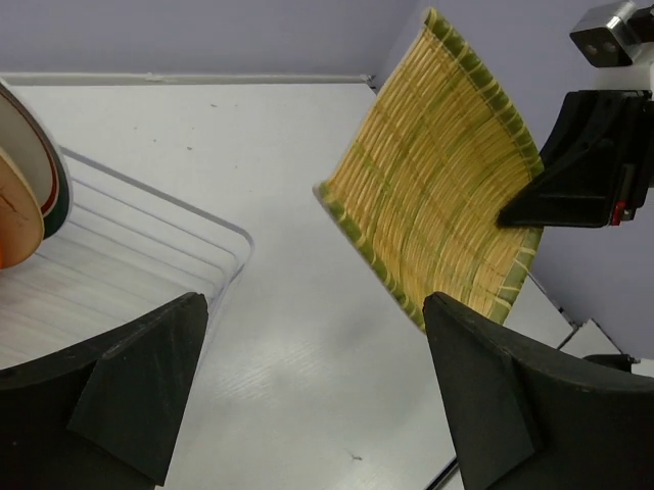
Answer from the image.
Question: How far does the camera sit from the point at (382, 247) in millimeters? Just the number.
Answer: 221

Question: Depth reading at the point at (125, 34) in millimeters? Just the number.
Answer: 589

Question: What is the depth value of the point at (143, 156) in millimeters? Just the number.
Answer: 551

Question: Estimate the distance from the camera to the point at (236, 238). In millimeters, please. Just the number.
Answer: 539

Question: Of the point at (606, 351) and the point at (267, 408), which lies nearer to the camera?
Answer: point at (267, 408)

